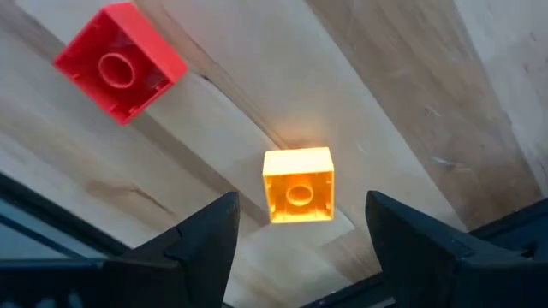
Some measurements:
**depth from camera for the red square block at (120,62)**
10.9 centimeters.

**Left/right offset of the red square block at (120,62) with respect to the end effector?**
Left: 7.4 centimeters.

**What distance is the small yellow-orange square block at (298,196) from the camera at?**
13.6 centimeters.

**Hey, is the hand aimed at the small yellow-orange square block at (298,196) to within about 2.6 centimeters? Yes or no?**
Yes.

